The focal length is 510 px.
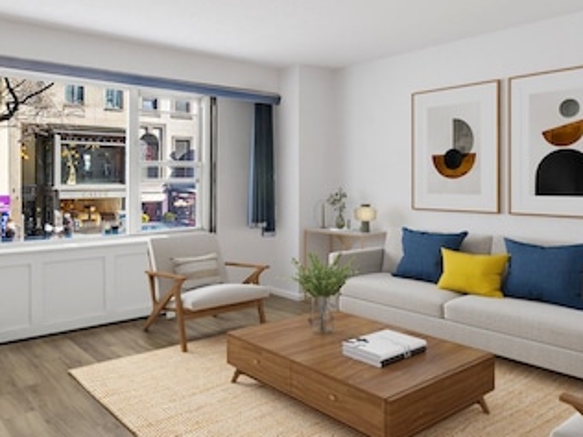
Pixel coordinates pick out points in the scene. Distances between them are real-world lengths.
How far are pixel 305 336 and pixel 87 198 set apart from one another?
285cm

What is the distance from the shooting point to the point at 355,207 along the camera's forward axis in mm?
5746

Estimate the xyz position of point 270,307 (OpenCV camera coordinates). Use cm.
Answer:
(-23, 91, 541)

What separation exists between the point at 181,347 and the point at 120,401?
3.04 feet

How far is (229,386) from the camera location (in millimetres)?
3369

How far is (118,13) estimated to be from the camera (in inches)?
154

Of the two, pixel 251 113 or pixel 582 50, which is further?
pixel 251 113

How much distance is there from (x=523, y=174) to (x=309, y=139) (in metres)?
2.29

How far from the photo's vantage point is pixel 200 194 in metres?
5.72

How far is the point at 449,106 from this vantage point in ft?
15.6

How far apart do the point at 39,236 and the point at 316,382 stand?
324 centimetres

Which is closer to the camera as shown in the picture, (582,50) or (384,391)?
(384,391)

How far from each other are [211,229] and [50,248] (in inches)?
70.0

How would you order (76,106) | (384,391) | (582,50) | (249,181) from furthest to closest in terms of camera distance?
1. (249,181)
2. (76,106)
3. (582,50)
4. (384,391)

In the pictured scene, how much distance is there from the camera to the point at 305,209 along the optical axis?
5.69m

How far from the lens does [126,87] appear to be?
16.2 feet

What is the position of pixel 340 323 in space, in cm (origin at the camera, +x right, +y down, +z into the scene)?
(33, 71, 354)

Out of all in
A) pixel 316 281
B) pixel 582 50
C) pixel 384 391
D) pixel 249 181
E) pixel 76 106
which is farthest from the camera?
pixel 249 181

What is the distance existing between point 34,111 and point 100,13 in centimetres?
128

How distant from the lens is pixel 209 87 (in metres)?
5.23

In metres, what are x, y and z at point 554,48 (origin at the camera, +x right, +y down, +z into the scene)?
(2.10, -1.36, 4.05)

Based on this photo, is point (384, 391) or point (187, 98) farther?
point (187, 98)

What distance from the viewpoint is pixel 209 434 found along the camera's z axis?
2762 mm
